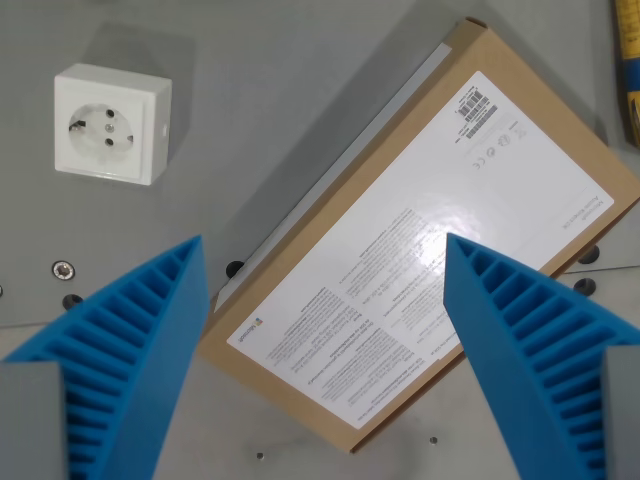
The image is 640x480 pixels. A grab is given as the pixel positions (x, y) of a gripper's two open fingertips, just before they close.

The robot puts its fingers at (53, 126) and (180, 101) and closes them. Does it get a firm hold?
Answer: Yes

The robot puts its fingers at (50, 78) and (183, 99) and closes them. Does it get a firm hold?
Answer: Yes

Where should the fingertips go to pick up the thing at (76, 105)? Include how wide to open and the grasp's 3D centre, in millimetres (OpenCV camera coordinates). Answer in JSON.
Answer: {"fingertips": [[51, 110], [180, 134]], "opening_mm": 84, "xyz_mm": [-139, -83, 407]}

